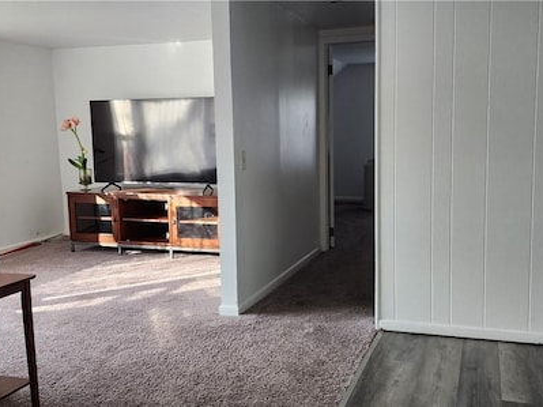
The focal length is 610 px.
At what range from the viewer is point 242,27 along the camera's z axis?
12.1 feet

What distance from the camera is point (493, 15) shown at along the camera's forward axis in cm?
300

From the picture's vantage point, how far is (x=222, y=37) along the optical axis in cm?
351

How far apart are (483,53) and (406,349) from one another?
154 centimetres

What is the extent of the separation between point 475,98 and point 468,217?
0.61m

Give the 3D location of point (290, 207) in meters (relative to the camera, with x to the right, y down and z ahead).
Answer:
(0.15, 0.03, 4.72)

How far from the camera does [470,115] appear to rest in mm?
3102

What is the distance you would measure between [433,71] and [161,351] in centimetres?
200

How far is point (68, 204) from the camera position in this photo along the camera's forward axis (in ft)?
18.9

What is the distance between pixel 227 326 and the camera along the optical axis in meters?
3.47

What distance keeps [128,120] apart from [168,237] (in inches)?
48.1

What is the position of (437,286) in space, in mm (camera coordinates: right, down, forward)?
(891, 446, 3263)

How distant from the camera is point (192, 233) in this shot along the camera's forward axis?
5.34 m

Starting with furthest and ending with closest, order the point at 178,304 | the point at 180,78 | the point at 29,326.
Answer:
the point at 180,78
the point at 178,304
the point at 29,326

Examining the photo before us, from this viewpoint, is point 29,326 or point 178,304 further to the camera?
point 178,304

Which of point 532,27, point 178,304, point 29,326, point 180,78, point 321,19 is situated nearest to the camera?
point 29,326

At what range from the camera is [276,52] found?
4332 mm

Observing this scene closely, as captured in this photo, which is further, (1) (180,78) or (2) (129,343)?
(1) (180,78)

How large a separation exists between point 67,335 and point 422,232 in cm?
203

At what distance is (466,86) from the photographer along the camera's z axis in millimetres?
3090

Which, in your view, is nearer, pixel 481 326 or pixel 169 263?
pixel 481 326

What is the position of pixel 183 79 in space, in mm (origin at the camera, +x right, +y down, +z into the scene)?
(-850, -1190, 5823)

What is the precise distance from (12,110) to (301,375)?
442 centimetres
